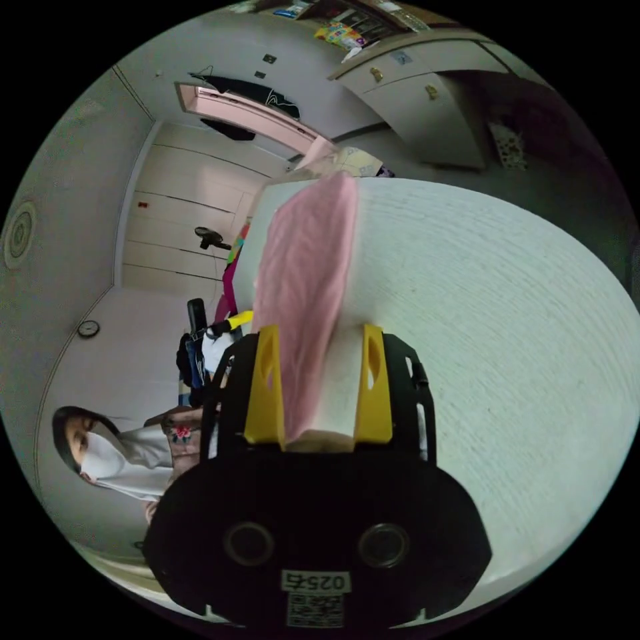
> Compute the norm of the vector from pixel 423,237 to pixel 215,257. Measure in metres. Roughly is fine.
~3.86 m
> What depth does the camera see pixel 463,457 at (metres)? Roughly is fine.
Pixel 463,457 sits about 0.10 m away.
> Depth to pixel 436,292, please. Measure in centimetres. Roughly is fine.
Around 14 cm.
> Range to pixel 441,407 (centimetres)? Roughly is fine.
It's roughly 13 cm from the lens.
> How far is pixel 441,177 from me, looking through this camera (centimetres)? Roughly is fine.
Around 78 cm.
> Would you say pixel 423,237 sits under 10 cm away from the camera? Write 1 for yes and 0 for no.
0
